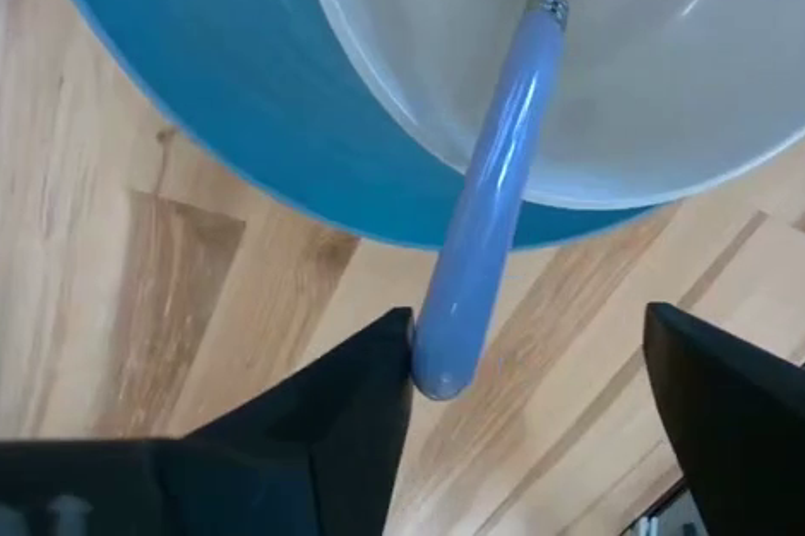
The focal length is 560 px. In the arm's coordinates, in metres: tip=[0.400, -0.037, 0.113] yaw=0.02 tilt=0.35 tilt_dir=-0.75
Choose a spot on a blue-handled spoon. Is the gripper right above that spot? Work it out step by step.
Blue-handled spoon: pixel (483, 228)
Going straight down, the gripper lands at: (423, 114)
Gap right in the image: about -0.008 m, after correcting for the viewing angle (in raw pixels, the point is right of the landing spot)
Gap up in the image: about 0.026 m, after correcting for the viewing angle (in raw pixels, the point is below the landing spot)
Image right, in the arm's axes = (cos(yaw), sin(yaw)) = (cos(0.02), sin(0.02)) = (1.000, 0.020)
Image up, in the arm's axes = (-sin(yaw), cos(yaw)) = (-0.020, 1.000)
Move = gap right * image right + gap up * image up = -0.008 * (1.000, 0.020) + 0.026 * (-0.020, 1.000) = (-0.009, 0.026) m
New position = tip + move = (0.400, -0.037) + (-0.009, 0.026) = (0.391, -0.011) m
Distance to move = sqrt((-0.009)^2 + 0.026^2) = 0.028 m
Lined up (within 0.02 m)? 0.028 >= 0.02, so no
